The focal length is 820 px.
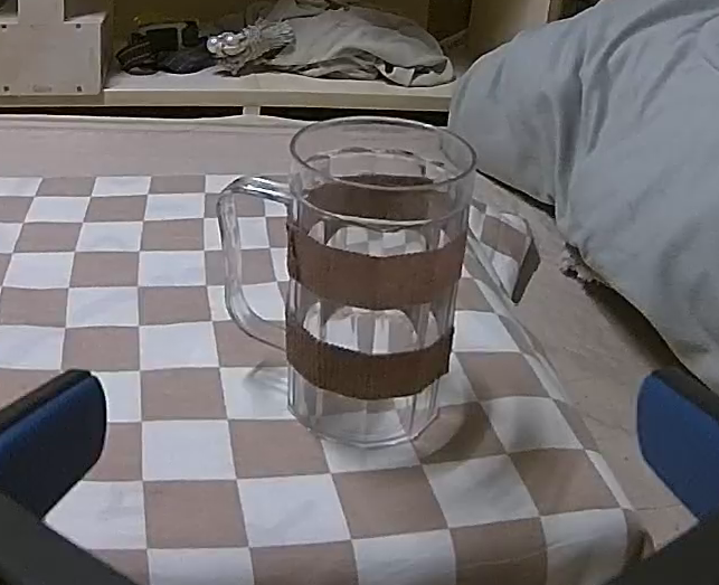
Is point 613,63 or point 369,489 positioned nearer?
point 369,489

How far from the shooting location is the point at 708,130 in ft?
1.804

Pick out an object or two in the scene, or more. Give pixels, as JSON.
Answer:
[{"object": "clear handled mug", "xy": [372, 279]}]

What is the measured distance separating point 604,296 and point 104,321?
408 millimetres

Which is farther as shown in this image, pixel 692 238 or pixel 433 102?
pixel 433 102

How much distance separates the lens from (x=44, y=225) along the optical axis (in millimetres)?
506

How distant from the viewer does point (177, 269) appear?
47.7 cm

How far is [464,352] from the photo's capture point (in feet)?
1.412

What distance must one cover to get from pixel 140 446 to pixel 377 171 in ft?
0.516

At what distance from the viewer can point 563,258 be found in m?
0.704

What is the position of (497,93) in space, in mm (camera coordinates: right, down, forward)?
(133, -191, 781)

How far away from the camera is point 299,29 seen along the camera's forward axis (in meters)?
0.934

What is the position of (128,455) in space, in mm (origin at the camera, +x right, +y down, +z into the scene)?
(-99, 73, 347)

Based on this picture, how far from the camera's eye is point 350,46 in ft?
3.058

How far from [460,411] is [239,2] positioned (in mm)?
820

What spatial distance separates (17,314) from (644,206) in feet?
1.379

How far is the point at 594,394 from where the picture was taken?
1.831ft

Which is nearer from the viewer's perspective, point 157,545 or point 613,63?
point 157,545
